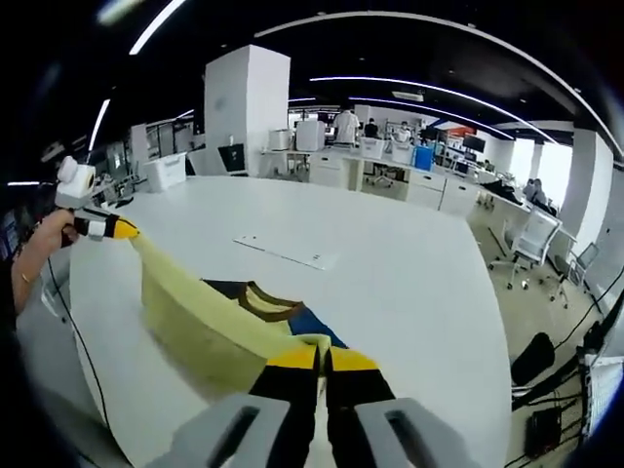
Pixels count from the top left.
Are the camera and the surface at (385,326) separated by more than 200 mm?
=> Yes
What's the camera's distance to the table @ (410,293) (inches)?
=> About 15.9 in
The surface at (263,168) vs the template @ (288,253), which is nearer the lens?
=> The template @ (288,253)
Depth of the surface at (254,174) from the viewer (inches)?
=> About 103.7 in
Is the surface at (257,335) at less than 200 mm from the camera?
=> Yes
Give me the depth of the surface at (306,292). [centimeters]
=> About 40.4 cm
